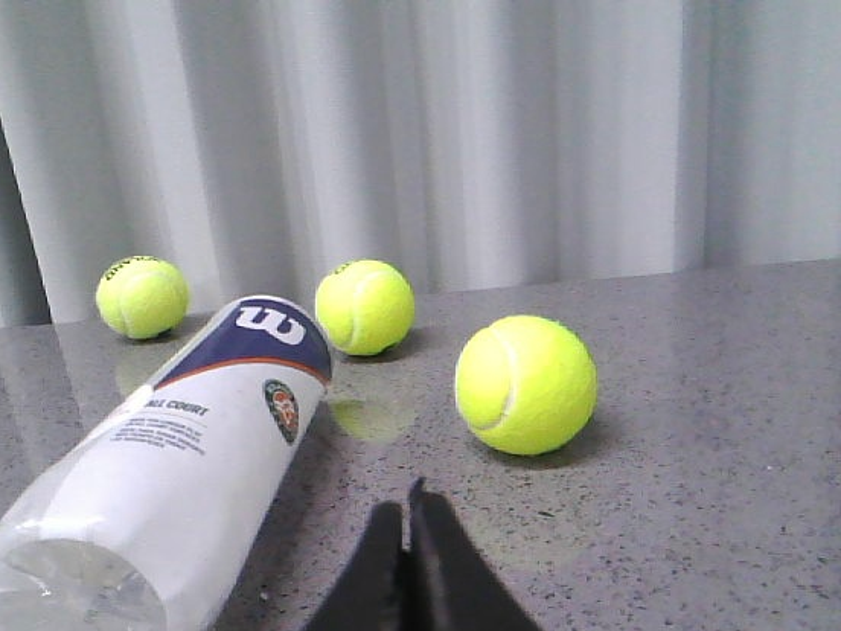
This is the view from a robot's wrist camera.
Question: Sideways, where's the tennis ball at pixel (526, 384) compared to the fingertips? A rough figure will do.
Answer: 0.05 metres right

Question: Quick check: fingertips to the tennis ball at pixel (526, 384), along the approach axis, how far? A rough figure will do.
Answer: 0.21 metres

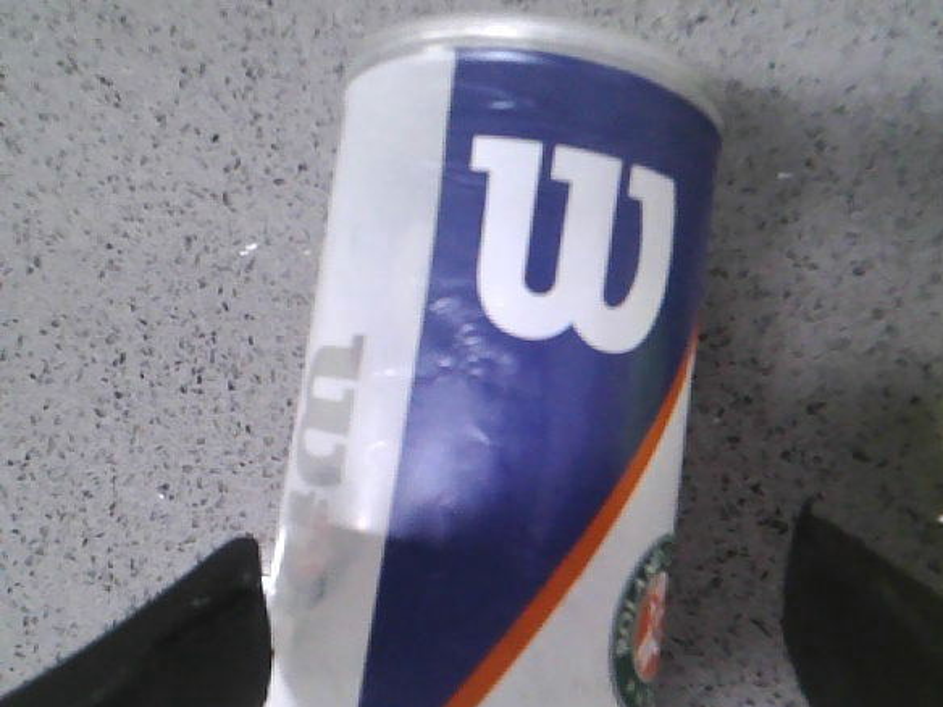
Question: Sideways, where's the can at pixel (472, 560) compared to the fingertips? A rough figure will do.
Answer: 0.01 metres left

